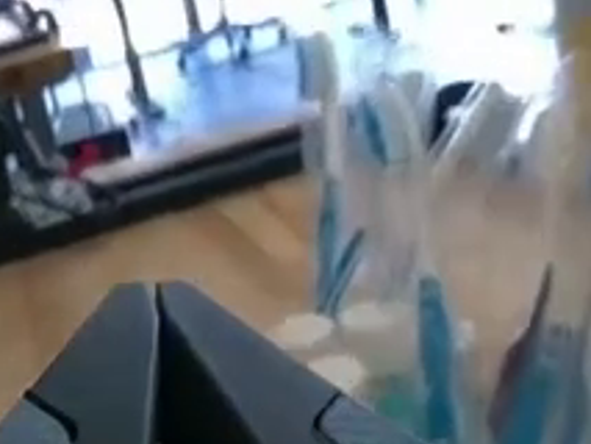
The z-distance from the camera to the point at (309,240) is 63.6cm.
In the real scene, the point at (470,251) and the point at (309,240) are separated by 31.3cm, point to point.
The point at (165,167) sits 77.6cm from the camera.
Comparing how far the point at (470,251) and the point at (536,367) are from the camera, the farther is the point at (470,251).
In the comparison between the point at (134,198) and the point at (251,362), the closer to the camera is the point at (251,362).
Relative to the camera, the point at (51,414) sits at a depth of 6.9cm.
